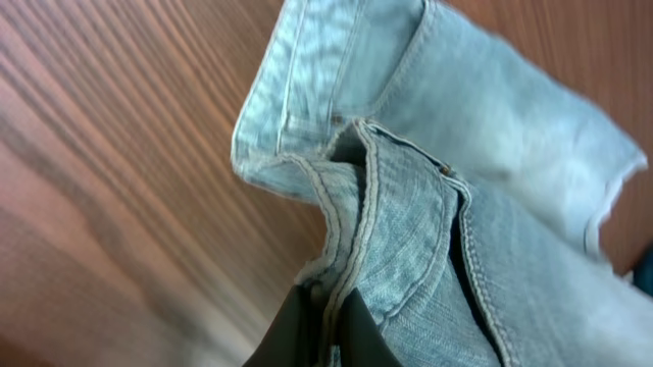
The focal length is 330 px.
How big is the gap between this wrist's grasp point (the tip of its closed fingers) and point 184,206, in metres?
0.162

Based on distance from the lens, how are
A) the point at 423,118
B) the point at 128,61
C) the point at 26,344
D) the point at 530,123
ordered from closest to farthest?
the point at 128,61, the point at 26,344, the point at 423,118, the point at 530,123

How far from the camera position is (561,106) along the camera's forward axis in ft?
1.145

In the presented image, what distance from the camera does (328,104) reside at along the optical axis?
243 millimetres

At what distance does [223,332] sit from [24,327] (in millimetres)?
126

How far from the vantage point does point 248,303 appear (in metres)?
0.268

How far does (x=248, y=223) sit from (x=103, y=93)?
0.122m

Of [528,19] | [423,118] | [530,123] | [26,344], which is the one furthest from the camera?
[530,123]

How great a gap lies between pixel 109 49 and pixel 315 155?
0.454 ft

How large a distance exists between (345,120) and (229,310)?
0.574 feet

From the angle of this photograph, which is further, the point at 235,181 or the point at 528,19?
the point at 528,19

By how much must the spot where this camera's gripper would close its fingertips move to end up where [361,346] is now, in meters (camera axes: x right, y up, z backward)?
(0.007, 0.004, 0.034)

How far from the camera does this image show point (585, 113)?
0.365 m

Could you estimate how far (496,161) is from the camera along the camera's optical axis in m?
0.336

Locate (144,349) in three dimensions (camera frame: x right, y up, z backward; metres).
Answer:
(-0.135, -0.122, -0.242)

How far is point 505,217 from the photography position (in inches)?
13.12

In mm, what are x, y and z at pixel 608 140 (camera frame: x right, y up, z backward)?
(340, 54, -395)

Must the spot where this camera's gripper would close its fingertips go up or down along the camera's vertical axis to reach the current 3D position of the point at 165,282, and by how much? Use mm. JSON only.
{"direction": "down", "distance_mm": 36}

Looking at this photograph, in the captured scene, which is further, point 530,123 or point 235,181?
point 530,123

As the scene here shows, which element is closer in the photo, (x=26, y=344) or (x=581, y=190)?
(x=26, y=344)

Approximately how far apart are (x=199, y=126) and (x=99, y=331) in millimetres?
158

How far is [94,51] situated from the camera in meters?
0.179

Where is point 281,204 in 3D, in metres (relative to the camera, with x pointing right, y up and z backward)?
(-0.035, -0.015, -0.254)

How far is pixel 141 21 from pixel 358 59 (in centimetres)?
14.1

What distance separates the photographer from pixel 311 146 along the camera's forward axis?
24.4cm

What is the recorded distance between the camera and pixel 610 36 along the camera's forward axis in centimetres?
36.2

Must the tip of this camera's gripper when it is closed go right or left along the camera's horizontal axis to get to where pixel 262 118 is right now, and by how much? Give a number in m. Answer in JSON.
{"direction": "left", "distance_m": 0.043}
